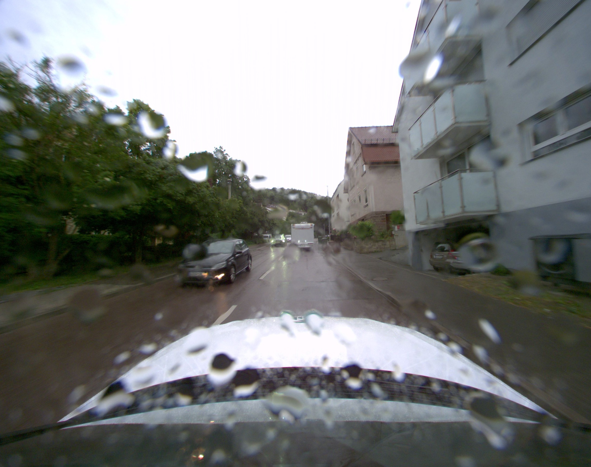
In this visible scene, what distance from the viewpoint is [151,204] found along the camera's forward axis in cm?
944

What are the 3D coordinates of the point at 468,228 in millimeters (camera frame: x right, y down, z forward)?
(9271, -176, 12109)

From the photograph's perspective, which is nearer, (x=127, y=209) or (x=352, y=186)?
(x=127, y=209)

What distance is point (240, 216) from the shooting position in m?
20.9

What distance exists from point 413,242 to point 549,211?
6740 millimetres

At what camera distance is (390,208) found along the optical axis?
60.6ft

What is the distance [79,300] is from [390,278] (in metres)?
8.21

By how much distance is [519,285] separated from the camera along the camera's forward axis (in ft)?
16.5

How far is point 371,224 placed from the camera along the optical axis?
15.7m

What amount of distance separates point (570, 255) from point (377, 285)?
12.2 feet

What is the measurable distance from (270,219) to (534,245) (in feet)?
106

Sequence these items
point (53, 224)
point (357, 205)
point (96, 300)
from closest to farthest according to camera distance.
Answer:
point (96, 300) → point (53, 224) → point (357, 205)

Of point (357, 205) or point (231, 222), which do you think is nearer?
point (231, 222)

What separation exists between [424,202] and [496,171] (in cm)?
228

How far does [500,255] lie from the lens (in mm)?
6653

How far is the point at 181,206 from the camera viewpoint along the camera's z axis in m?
9.94

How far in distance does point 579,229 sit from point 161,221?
49.2 ft

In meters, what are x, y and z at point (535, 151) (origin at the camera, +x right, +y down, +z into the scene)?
(6.23, -2.09, 5.83)

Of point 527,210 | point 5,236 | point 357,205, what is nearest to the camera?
point 527,210

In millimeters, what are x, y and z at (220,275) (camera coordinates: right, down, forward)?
(-2601, 1401, 7248)

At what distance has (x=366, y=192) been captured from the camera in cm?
1952

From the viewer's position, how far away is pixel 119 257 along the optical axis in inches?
458

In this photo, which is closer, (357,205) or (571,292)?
(571,292)
